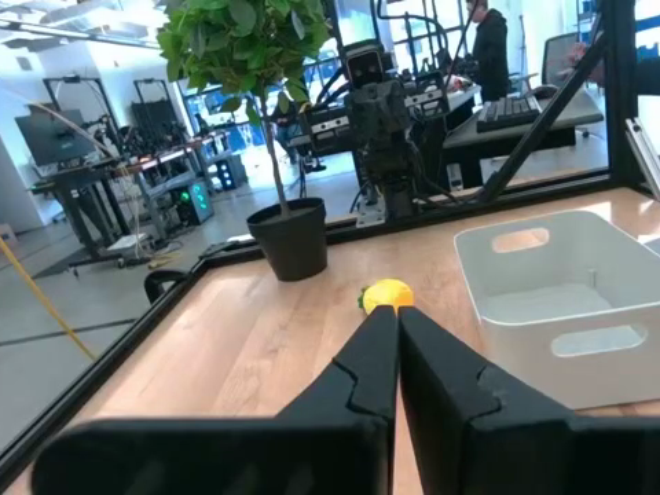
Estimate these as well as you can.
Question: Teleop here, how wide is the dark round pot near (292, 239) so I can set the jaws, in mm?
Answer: 95 millimeters

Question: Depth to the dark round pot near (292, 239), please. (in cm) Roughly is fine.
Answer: 63 centimeters

